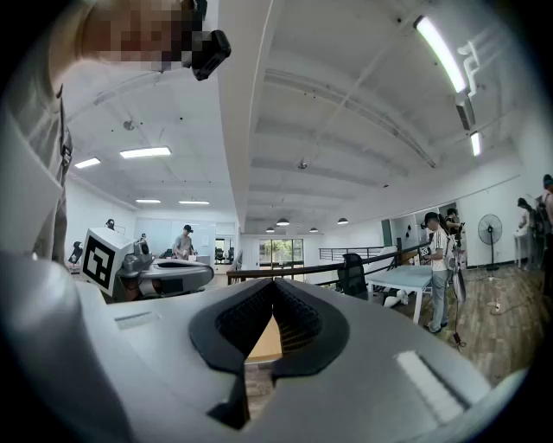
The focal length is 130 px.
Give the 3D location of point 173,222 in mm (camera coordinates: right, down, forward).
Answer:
(-4907, 234, 5380)

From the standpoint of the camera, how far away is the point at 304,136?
277.4 cm

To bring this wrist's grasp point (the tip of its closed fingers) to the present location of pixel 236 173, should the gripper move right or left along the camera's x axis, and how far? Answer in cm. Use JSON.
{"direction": "left", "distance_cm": 50.1}

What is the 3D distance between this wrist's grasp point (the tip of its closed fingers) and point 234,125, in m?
1.175

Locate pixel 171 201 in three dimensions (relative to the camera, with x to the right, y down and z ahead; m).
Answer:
(-5.139, -0.834, 5.482)

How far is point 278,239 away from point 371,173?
594.4cm

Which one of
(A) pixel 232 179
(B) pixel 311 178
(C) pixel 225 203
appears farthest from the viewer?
(C) pixel 225 203

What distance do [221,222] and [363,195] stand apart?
24.362 feet

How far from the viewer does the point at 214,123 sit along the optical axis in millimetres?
2361

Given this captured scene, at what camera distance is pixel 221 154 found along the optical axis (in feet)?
11.221

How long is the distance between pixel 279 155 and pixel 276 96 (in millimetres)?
1772

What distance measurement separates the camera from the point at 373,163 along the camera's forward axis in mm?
3312

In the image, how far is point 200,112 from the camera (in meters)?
2.002

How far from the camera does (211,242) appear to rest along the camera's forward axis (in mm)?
5735

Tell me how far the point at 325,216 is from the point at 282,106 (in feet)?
23.783

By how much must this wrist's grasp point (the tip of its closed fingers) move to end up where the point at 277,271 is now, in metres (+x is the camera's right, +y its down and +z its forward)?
(0.040, 0.566, 1.346)

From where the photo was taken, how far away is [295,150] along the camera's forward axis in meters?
3.384

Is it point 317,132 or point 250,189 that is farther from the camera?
point 250,189

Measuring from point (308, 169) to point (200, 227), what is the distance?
5363 millimetres

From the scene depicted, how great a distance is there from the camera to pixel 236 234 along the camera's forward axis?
601.6cm

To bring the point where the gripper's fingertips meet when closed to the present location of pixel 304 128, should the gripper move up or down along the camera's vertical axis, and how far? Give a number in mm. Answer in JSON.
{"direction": "up", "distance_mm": 2084}

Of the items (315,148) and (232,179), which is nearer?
(232,179)

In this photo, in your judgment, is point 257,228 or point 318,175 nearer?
point 318,175

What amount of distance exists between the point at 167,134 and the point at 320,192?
6119mm

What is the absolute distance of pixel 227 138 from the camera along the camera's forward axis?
1.023 meters

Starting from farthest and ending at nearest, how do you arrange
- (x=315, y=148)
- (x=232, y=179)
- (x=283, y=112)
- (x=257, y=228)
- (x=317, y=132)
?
(x=257, y=228)
(x=315, y=148)
(x=317, y=132)
(x=283, y=112)
(x=232, y=179)

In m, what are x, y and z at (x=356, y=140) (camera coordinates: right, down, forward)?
(2.084, -1.979, 2.741)
